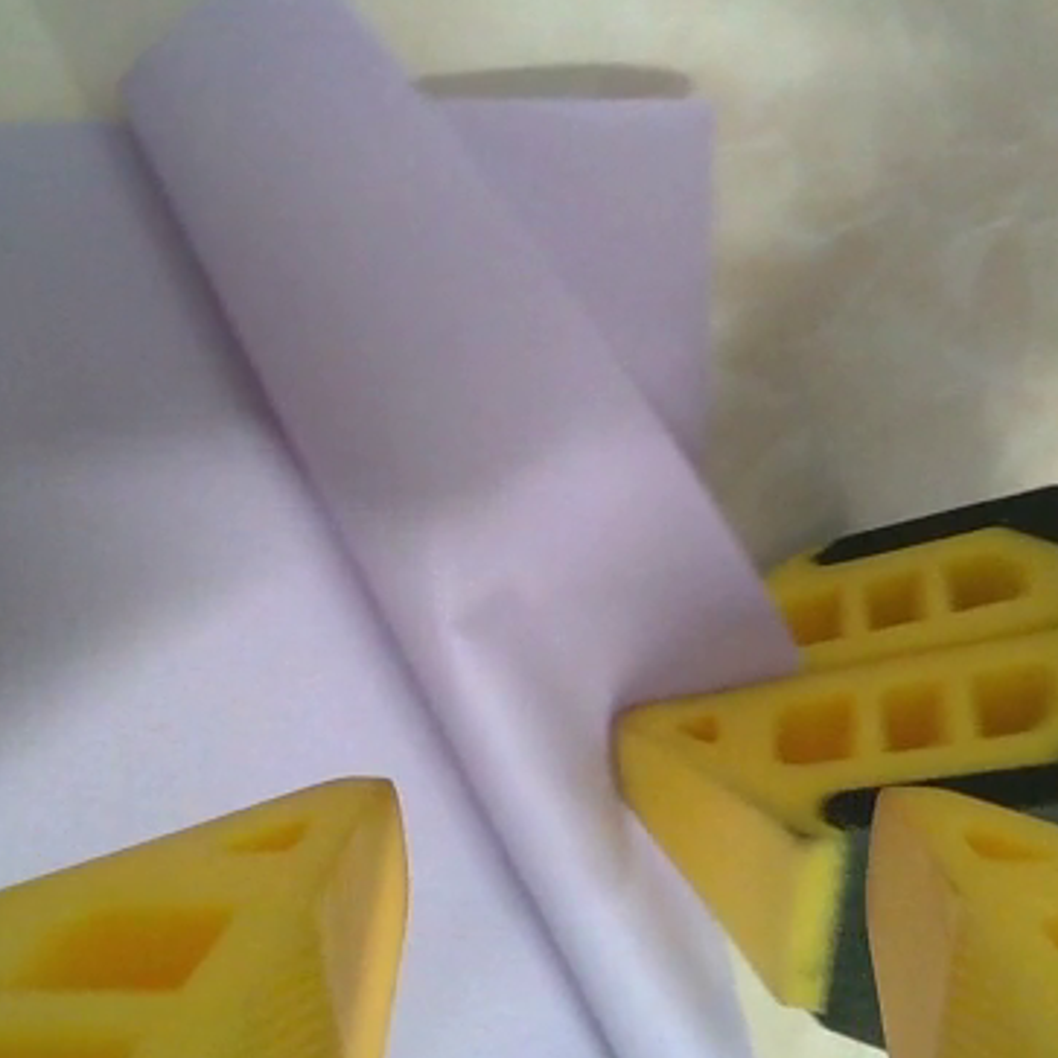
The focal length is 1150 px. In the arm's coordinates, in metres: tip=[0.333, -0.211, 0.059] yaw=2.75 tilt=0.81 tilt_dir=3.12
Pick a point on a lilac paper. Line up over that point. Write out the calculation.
Lilac paper: at (561, 575)
Where the gripper would land: (346, 676)
Error right in the image ≈ 0.025 m
Error up in the image ≈ 0.008 m
Image right, in the arm's axes = (cos(yaw), sin(yaw)) = (cos(2.75), sin(2.75)) = (-0.924, 0.382)
Image up, in the arm's axes = (-sin(yaw), cos(yaw)) = (-0.382, -0.924)
Move = error right · image right + error up · image up = 0.025 · (-0.924, 0.382) + 0.008 · (-0.382, -0.924) = (-0.026, 0.002) m
Target = tip + move = (0.333, -0.211) + (-0.026, 0.002) = (0.307, -0.209) m
Distance to move = √((-0.026)² + 0.002²) = 0.026 m
Lined up already (within 0.02 m)? 0.026 ≥ 0.02, so no
